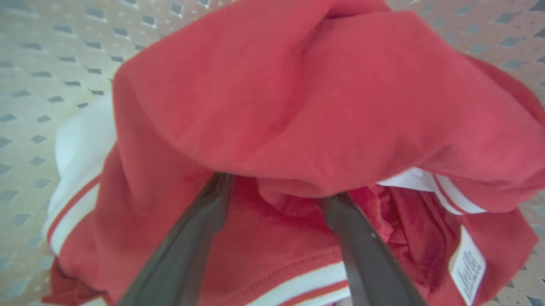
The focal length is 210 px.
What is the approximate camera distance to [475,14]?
107 mm

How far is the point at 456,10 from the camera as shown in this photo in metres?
0.11

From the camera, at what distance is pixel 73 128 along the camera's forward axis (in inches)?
4.31

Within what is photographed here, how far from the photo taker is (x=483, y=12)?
103 millimetres

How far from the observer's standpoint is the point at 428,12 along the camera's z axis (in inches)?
4.75

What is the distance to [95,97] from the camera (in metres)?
0.11
